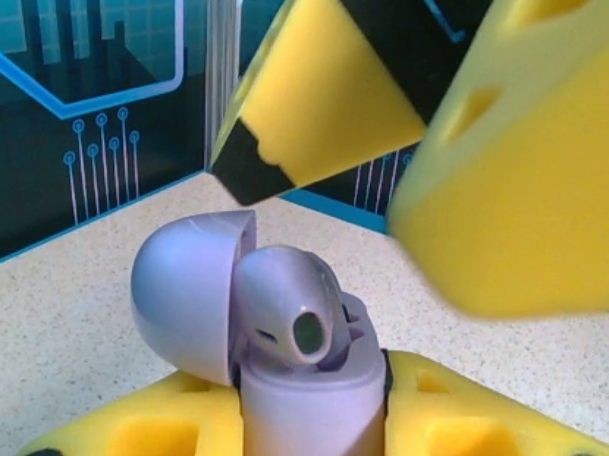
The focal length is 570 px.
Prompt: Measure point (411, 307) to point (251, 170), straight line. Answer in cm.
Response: 53.3

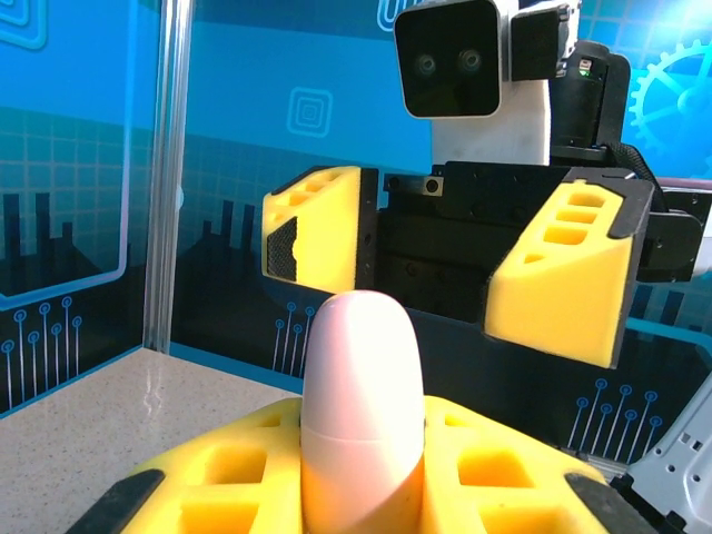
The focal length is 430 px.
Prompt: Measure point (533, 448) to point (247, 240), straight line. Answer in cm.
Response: 76.7

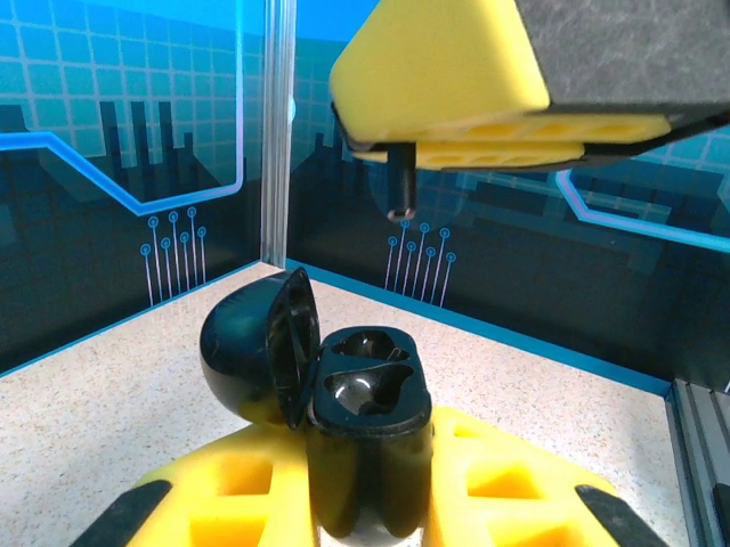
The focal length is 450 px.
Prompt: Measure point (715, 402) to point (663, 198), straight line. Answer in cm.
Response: 28.8

